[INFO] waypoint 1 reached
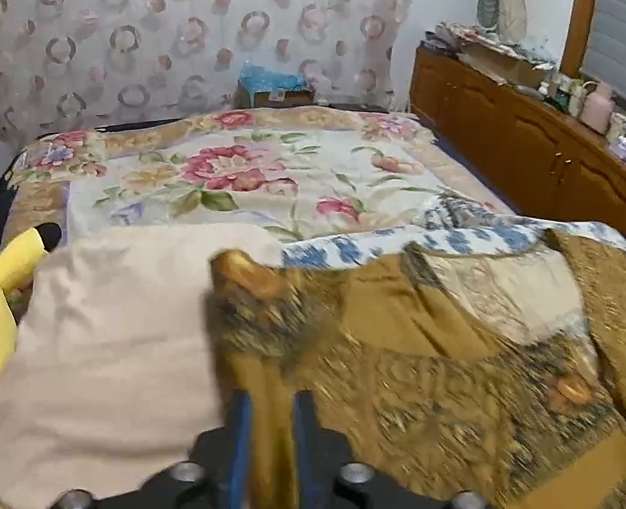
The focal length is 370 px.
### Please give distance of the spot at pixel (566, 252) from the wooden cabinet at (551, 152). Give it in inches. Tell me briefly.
About 50.4 in, straight-line.

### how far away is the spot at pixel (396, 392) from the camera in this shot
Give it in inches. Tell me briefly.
The depth is 7.4 in.

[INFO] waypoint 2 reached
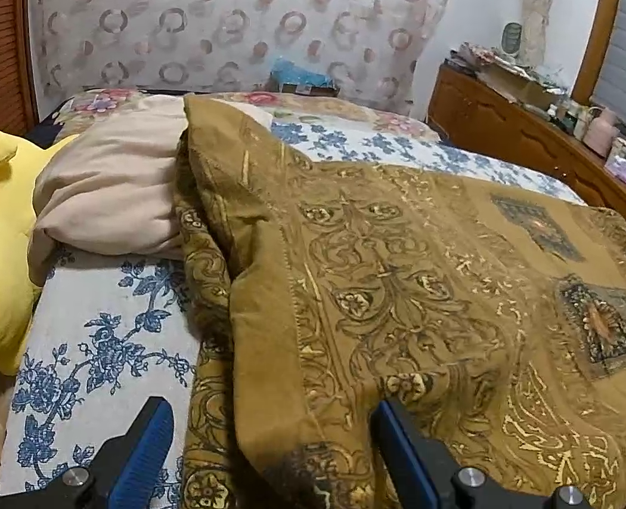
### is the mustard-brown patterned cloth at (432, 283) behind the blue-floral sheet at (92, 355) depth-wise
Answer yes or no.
yes

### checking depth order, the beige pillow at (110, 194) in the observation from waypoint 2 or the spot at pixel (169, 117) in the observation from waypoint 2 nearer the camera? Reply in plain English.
Looks like the beige pillow at (110, 194) in the observation from waypoint 2.

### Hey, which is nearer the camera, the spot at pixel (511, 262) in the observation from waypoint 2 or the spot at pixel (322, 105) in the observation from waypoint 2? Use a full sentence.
Pretty sure it's the spot at pixel (511, 262) in the observation from waypoint 2.

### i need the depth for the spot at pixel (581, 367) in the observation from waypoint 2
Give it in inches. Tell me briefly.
7.7 in from the camera.

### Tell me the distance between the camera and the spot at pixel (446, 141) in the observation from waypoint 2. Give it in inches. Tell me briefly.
Roughly 57.8 in from the viewpoint.

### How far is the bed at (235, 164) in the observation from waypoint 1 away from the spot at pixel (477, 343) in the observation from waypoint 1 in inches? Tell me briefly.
Straight line: 33.2 in.

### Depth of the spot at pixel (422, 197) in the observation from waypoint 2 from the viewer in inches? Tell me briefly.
Maybe 11.9 in.

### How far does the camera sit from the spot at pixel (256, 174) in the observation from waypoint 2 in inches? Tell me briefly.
Depth: 8.1 in.

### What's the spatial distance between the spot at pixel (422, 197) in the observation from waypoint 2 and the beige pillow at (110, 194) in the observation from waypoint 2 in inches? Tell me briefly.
Close to 9.4 in.

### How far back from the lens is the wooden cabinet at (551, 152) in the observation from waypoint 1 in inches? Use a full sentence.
The camera is 49.9 in from the wooden cabinet at (551, 152) in the observation from waypoint 1.

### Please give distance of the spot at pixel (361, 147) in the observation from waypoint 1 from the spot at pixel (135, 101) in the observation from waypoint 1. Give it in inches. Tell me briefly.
~48.5 in

